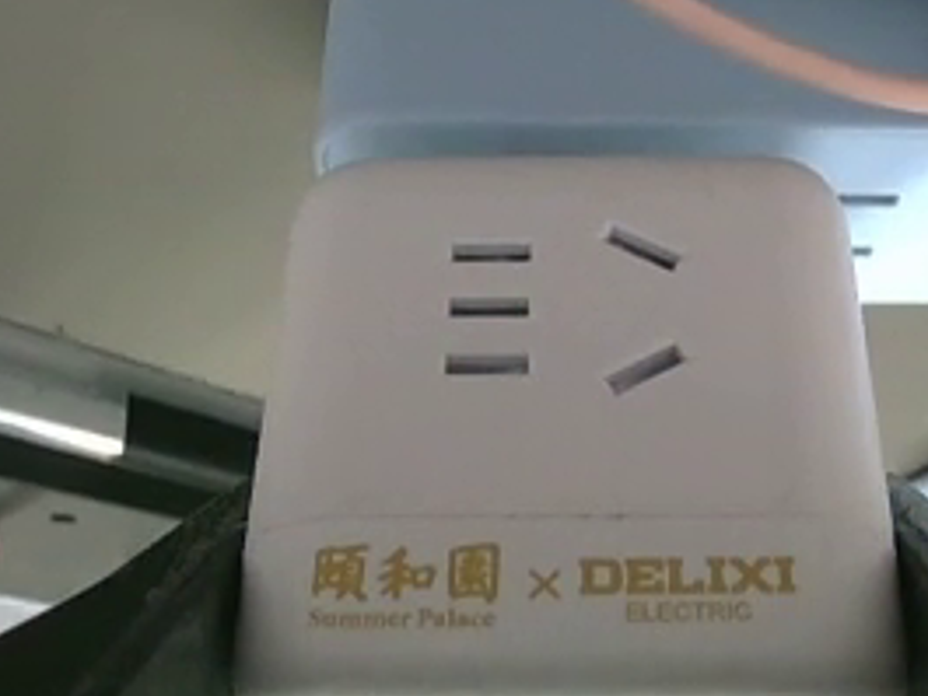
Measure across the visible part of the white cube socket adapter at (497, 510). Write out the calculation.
True size ≈ 5.4 cm
Edges: (253, 510), (887, 510)
Apparent size = 887 - 253 = 634 px
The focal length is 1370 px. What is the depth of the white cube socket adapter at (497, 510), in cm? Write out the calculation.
Distance from the camera = focal length * true size / apparent size = 1370 * 5.4 / 634 = 11.7 cm
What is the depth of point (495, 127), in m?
0.148
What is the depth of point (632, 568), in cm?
11.2
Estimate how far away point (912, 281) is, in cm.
18.2
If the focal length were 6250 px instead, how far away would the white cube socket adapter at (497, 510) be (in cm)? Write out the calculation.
Distance from the camera = focal length * true size / apparent size = 6250 * 5.4 / 634 = 53.2 cm
